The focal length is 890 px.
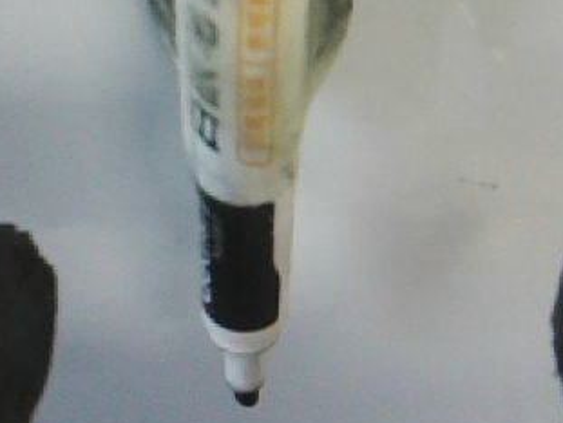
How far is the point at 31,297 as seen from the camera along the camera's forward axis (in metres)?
0.11

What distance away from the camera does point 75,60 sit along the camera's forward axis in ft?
0.47

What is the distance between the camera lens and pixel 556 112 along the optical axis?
0.15 meters

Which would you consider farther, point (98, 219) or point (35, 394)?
point (98, 219)

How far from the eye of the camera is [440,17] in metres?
0.13

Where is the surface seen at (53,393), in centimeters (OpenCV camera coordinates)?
(-5.2, 4.1, 21.2)

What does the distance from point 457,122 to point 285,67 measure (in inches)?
1.81

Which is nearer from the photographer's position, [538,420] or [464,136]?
[464,136]

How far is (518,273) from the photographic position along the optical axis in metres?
0.18

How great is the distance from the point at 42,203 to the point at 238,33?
73 millimetres

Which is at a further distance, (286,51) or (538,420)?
(538,420)

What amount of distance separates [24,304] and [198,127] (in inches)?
1.28

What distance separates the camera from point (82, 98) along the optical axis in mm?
148

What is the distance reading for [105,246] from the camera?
0.18 m

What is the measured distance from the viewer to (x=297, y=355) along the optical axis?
199 mm

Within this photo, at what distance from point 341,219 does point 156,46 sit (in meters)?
0.05

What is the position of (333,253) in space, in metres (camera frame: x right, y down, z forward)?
(0.010, 0.008, 0.175)

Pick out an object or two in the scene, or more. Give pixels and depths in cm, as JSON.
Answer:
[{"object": "uncapped black-and-white marker", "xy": [243, 93], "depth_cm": 11.6}]
